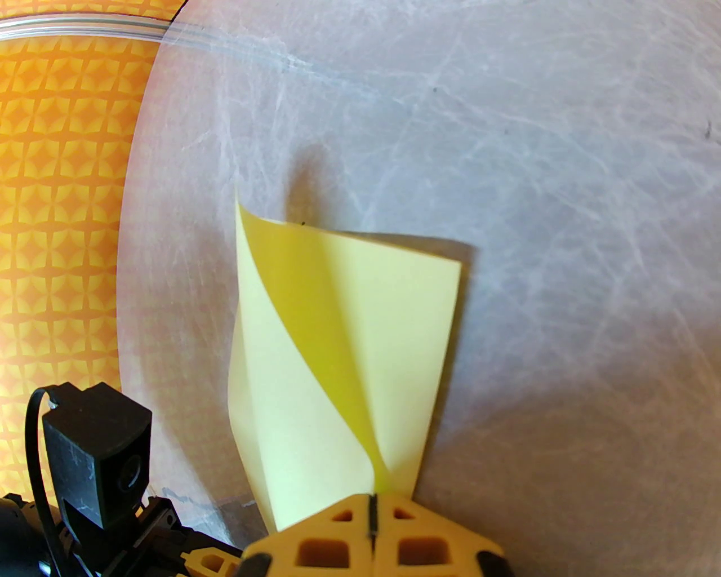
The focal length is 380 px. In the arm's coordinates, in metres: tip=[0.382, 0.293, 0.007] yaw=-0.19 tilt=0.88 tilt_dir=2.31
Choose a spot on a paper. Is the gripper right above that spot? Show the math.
Paper: at (360, 349)
Where the gripper would land: (386, 492)
Gap right in the image ≈ -0.002 m
Gap up in the image ≈ 0.039 m
Image right, in the arm's axes = (cos(yaw), sin(yaw)) = (cos(-0.19), sin(-0.19)) = (0.982, -0.189)
Image up, in the arm's axes = (-sin(yaw), cos(yaw)) = (0.189, 0.982)
Move = gap right × image right + gap up × image up = -0.002 × (0.982, -0.189) + 0.039 × (0.189, 0.982) = (0.005, 0.039) m
Goal = tip + move = (0.382, 0.293) + (0.005, 0.039) = (0.387, 0.332) m
Distance to move = √(0.005² + 0.039²) = 0.039 m
Lined up (within 0.02 m)? 0.039 ≥ 0.02, so no
